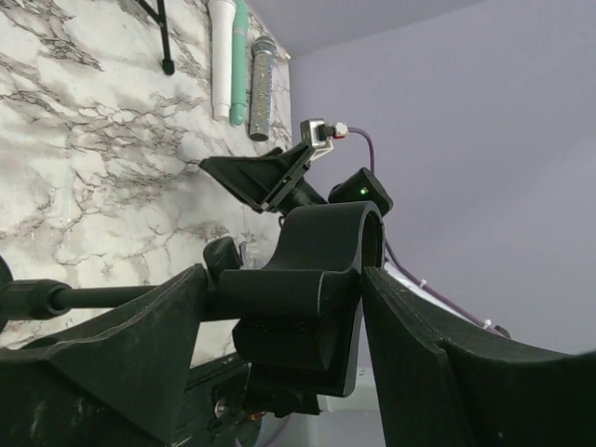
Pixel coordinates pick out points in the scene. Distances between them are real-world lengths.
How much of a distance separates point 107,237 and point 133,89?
0.198 m

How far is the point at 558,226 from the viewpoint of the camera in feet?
2.396

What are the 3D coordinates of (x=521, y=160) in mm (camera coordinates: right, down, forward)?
(470, -143, 768)

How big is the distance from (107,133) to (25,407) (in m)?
0.440

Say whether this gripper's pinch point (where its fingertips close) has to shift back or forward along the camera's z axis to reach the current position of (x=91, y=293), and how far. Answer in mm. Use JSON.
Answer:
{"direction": "forward", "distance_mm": 69}

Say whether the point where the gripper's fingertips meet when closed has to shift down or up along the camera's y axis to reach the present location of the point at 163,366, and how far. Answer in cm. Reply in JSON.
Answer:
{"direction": "down", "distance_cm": 1.9}

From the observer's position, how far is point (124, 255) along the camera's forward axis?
0.433m

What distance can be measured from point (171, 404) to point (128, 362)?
35mm

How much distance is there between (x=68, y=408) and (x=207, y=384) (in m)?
0.541

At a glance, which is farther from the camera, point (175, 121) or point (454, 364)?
point (175, 121)

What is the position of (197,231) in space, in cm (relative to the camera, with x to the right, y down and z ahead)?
(-15.9, 0.5, 56.4)

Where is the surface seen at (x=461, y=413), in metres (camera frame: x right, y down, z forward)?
(0.027, 0.031, 0.061)

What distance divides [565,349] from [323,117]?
29.26 inches

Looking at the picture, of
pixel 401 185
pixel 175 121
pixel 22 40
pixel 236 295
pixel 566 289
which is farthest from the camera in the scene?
pixel 401 185

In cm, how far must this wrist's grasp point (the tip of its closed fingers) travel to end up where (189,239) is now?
42.6

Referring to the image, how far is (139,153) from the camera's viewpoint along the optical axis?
18.47 inches

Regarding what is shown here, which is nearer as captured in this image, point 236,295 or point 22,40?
point 236,295

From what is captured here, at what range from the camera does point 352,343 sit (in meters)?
0.141

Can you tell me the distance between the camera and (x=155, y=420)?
0.092 m

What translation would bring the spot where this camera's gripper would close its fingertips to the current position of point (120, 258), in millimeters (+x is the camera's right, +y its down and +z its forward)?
(-206, 17, 280)

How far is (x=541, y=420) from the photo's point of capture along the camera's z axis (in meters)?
0.045

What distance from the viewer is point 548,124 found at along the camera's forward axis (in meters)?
0.754

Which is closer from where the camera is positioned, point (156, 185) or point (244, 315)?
point (244, 315)

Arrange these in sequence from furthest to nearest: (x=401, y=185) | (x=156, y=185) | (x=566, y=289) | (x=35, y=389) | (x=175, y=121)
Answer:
(x=401, y=185) → (x=566, y=289) → (x=175, y=121) → (x=156, y=185) → (x=35, y=389)

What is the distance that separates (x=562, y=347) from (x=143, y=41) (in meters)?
0.907

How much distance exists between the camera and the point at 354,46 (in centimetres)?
94.2

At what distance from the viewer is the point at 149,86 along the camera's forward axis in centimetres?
49.5
